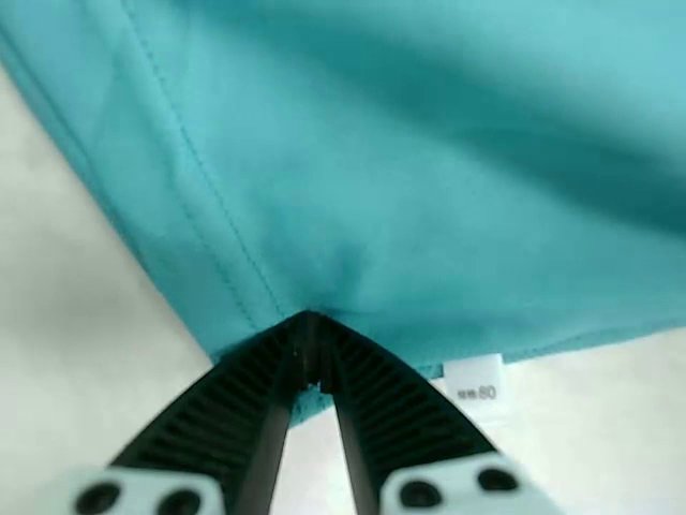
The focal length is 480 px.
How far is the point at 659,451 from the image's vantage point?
0.137 meters

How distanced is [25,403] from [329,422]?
0.080 meters

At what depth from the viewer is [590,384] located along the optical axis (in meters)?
0.126

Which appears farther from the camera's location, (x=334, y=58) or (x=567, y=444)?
(x=567, y=444)

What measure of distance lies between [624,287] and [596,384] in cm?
2.7

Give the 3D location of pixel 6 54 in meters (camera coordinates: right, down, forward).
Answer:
(-0.066, -0.040, 0.095)

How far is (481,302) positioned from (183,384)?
79mm

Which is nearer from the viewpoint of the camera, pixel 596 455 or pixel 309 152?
pixel 309 152

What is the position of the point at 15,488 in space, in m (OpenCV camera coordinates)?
(-0.096, 0.068, 0.141)

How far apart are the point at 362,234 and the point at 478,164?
0.032 meters

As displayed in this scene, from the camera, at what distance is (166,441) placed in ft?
0.277

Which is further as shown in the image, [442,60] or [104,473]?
[442,60]

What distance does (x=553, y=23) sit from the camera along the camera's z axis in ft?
0.333

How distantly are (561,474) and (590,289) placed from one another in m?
0.058

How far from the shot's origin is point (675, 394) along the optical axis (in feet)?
0.421

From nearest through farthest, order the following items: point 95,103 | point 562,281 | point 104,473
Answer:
point 104,473, point 95,103, point 562,281

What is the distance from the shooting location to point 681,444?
136 mm

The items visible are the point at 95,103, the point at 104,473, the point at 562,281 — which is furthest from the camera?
the point at 562,281

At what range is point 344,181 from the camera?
11.3cm

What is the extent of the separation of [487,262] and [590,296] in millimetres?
27

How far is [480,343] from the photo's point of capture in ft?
0.404

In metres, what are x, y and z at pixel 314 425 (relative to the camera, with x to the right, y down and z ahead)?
(-0.008, 0.046, 0.131)

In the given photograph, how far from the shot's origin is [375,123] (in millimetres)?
110
